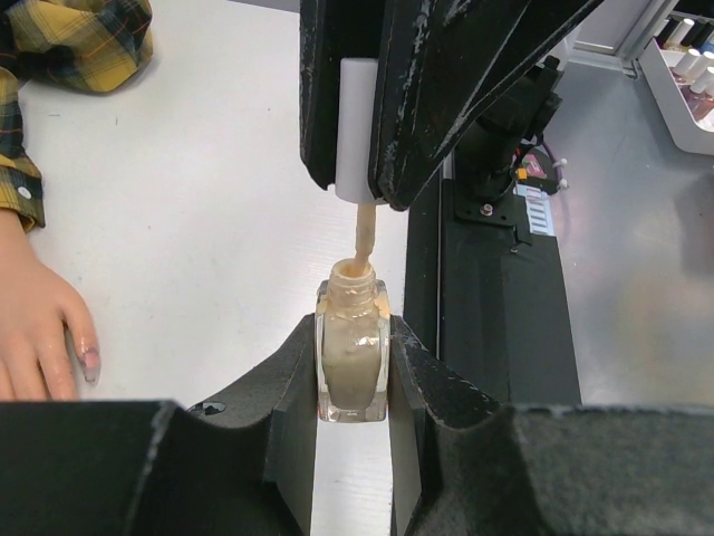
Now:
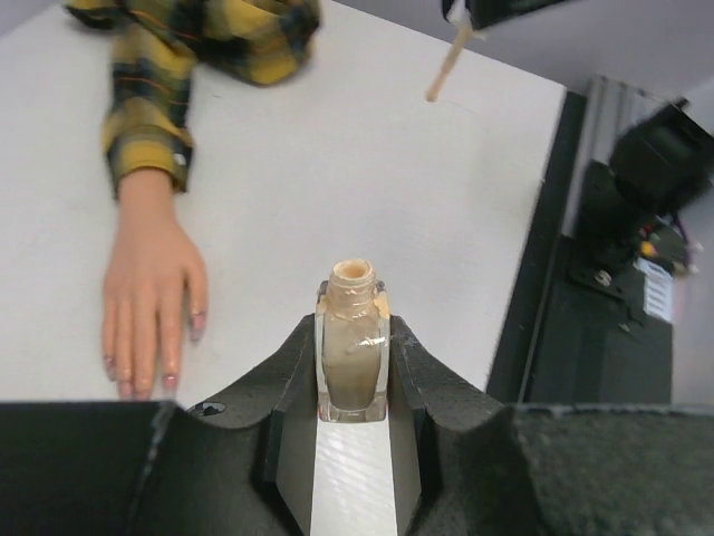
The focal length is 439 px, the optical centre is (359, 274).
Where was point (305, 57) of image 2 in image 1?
[144, 54]
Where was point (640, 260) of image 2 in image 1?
[518, 186]
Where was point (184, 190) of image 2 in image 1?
[40, 225]
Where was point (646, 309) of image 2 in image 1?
[531, 230]
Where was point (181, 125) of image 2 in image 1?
[18, 155]
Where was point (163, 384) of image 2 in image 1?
hidden
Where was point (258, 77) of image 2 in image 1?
[96, 85]
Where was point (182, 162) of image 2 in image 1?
[28, 195]
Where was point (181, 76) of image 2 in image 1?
[4, 100]
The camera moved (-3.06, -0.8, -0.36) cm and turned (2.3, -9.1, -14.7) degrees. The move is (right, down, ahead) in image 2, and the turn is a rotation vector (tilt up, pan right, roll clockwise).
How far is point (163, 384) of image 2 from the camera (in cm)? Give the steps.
Same point in image 1: hidden, so can't triangulate
Depth ≈ 34.8 cm
